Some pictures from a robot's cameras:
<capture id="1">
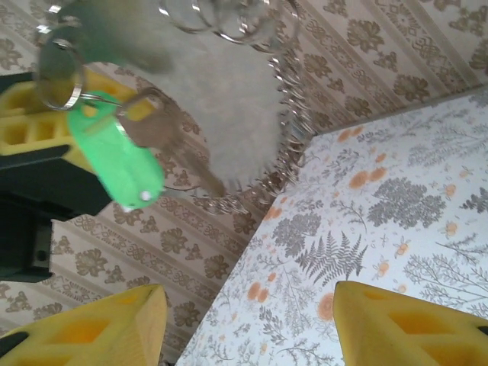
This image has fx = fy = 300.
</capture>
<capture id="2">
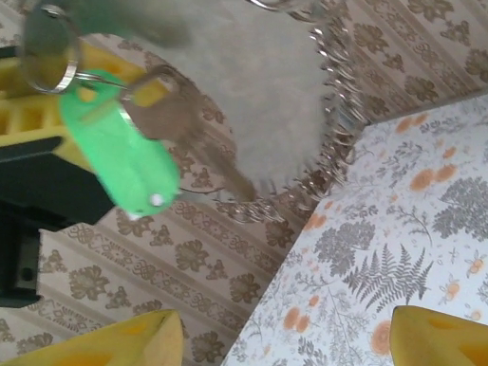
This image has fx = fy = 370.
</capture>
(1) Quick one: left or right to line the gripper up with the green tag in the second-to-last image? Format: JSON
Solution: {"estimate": "left"}
